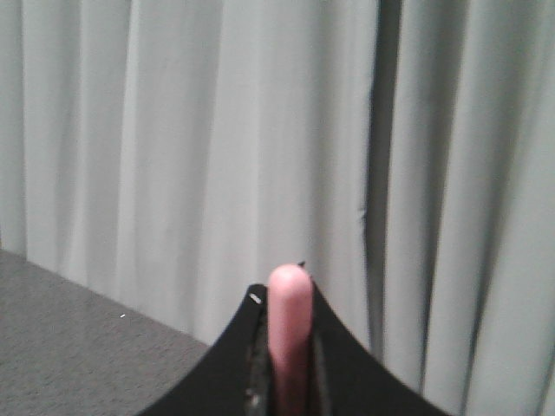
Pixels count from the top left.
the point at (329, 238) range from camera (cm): 62.2
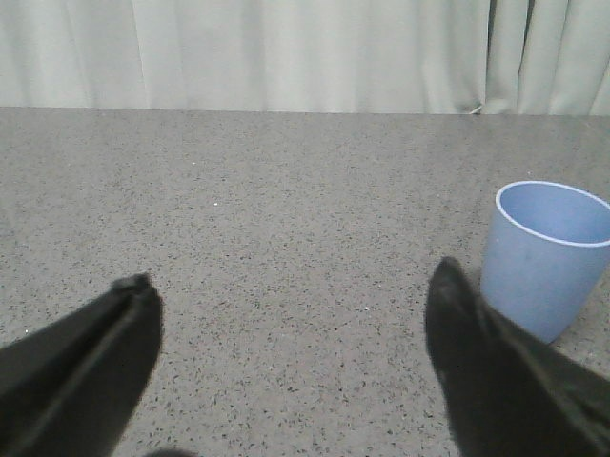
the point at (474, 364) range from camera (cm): 9.0
